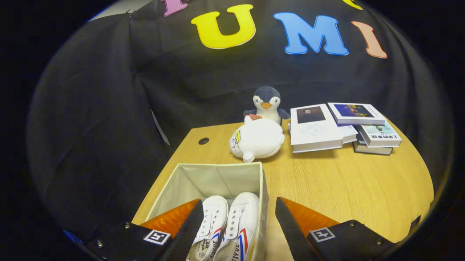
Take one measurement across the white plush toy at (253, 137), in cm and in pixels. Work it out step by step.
True span ≈ 15.3 cm
Opposite edges: (238, 128), (276, 152)
Span in pixels = √((276 - 238)² + (152 - 128)²) = 45 px
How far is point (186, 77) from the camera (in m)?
0.681
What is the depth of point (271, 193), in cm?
38.3
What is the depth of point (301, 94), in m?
0.664
